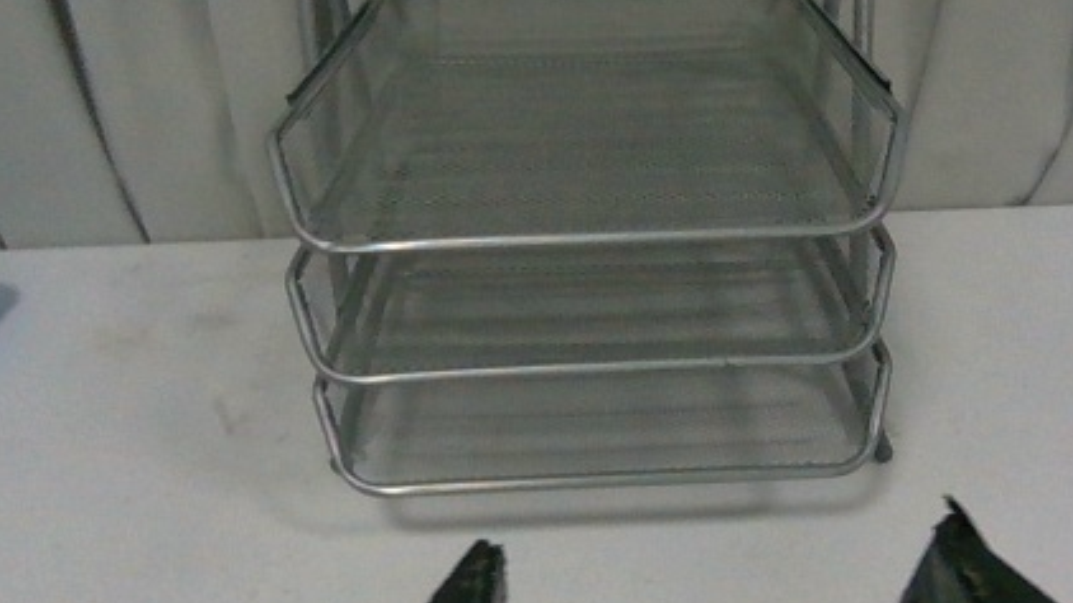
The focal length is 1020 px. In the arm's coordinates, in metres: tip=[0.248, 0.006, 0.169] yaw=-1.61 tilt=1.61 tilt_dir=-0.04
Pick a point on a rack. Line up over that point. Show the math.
Rack: at (677, 225)
Going straight down, the gripper lands: below the image
Gap right in the image ≈ 0.025 m
Gap up in the image ≈ 0.306 m
Image right, in the arm's axes = (cos(yaw), sin(yaw)) = (cos(-1.61), sin(-1.61)) = (-0.039, -0.999)
Image up, in the arm's axes = (-sin(yaw), cos(yaw)) = (0.999, -0.039)
Move = gap right * image right + gap up * image up = 0.025 * (-0.039, -0.999) + 0.306 * (0.999, -0.039) = (0.305, -0.037) m
Goal = tip + move = (0.248, 0.006) + (0.305, -0.037) = (0.553, -0.031) m
Distance to move = sqrt(0.305^2 + (-0.037)^2) = 0.307 m
Lined up already (within 0.02 m)? 0.307 >= 0.02, so no
